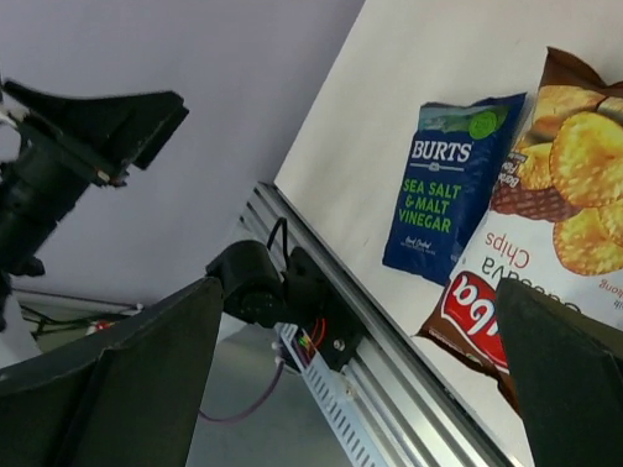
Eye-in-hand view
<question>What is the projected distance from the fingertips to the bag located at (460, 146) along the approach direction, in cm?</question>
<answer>28.9</answer>
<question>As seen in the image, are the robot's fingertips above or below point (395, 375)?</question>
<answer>Above.</answer>
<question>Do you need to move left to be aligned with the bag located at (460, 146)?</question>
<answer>No.</answer>
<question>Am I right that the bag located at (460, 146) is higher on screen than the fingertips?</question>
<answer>Yes.</answer>
